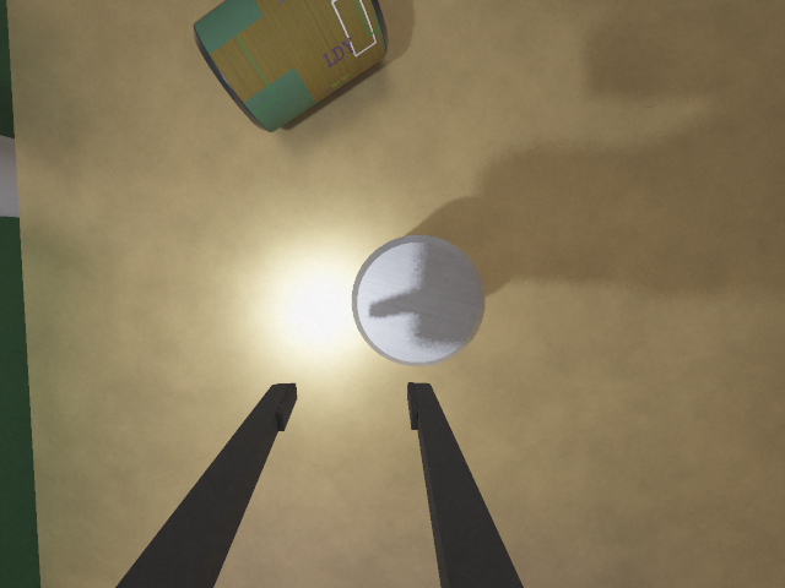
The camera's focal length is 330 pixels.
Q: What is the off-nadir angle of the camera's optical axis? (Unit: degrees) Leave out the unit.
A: 8
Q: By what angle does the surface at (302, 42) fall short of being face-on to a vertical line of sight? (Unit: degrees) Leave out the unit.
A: 36
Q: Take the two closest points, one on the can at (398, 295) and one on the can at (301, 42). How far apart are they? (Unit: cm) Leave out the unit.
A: 11.7
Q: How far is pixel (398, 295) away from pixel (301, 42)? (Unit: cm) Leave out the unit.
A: 16.8
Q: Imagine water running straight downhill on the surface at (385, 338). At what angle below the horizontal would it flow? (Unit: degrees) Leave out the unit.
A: 0
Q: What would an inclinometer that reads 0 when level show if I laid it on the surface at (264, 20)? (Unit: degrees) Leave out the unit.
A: 6
